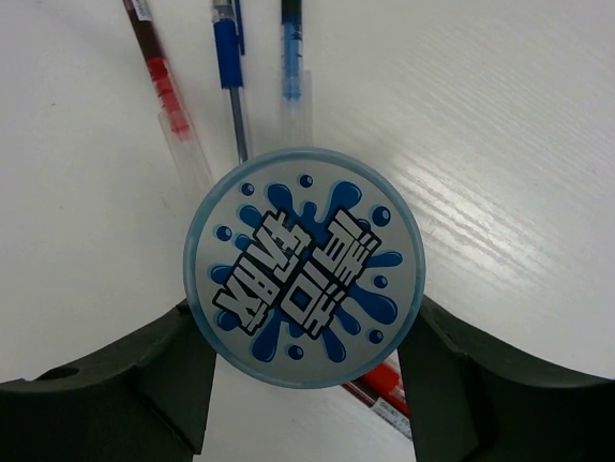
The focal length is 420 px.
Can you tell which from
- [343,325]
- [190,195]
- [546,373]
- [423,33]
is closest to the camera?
[546,373]

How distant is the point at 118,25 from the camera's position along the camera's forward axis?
20.5cm

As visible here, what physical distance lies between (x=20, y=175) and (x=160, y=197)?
3.04 inches

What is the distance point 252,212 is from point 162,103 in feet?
0.401

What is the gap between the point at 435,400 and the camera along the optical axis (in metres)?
0.100

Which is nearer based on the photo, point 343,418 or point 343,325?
point 343,325

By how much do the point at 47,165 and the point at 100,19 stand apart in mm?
78

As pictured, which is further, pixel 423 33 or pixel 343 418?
pixel 343 418

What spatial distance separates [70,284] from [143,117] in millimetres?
98

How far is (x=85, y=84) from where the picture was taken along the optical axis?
211mm

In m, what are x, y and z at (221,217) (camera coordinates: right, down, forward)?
(-0.022, -0.004, 0.108)

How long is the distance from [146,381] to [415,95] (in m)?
0.165

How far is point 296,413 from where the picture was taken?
0.722 feet

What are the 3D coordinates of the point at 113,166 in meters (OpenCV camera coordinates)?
(-0.098, -0.033, 0.214)

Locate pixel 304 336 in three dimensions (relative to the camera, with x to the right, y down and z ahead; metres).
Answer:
(-0.001, 0.027, 0.108)

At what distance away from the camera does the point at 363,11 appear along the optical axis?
0.190m

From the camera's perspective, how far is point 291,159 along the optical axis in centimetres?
10.6

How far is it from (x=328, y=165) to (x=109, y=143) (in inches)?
6.02

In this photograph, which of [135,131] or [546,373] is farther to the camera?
[135,131]

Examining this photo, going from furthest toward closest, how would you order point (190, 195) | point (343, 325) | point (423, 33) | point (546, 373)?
point (190, 195) > point (423, 33) > point (343, 325) > point (546, 373)

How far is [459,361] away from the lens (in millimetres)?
84

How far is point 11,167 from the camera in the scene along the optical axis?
22.1cm

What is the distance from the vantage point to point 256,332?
4.30 inches
